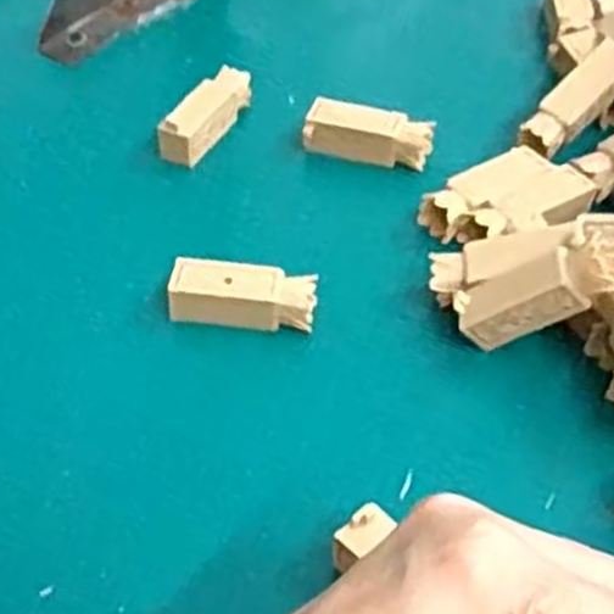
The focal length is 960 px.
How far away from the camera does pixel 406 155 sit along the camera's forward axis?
48.2cm

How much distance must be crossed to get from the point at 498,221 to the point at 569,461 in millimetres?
116

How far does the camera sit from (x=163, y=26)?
1.928 ft

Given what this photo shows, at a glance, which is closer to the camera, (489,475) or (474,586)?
(474,586)

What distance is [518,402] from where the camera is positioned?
0.39m

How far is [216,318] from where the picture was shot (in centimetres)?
40.7

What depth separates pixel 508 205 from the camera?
44.1cm

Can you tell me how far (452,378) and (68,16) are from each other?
0.33 m

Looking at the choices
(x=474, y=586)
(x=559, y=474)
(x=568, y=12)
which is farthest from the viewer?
(x=568, y=12)

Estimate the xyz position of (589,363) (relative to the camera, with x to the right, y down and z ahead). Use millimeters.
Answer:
(112, 23, 399)

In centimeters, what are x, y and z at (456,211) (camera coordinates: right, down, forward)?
(6.5, -4.2, 44.1)

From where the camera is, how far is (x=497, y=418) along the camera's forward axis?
38.7 centimetres

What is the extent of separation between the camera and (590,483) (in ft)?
1.19

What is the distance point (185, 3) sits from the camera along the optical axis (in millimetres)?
606

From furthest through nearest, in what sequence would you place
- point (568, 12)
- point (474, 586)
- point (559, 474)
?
point (568, 12) > point (559, 474) > point (474, 586)

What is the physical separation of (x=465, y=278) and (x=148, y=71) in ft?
0.82

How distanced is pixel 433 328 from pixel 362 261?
4.9 cm

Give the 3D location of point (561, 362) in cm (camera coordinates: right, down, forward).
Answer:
(10.2, 2.3, 40.2)

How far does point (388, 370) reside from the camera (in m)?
0.40

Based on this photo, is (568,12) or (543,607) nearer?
(543,607)

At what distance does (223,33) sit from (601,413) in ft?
1.11

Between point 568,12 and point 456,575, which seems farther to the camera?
point 568,12
